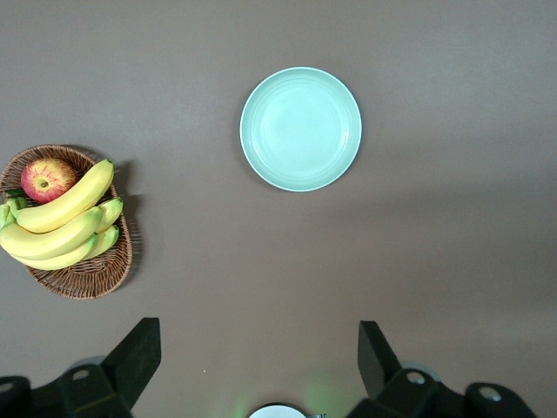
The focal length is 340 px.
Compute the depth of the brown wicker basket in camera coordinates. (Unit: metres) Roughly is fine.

approx. 0.62 meters

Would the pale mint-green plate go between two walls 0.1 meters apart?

no

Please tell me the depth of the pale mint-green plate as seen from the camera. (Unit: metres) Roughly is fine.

approx. 0.57 meters

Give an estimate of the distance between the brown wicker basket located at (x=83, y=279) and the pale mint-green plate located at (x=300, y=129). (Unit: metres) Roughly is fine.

approx. 0.48 meters

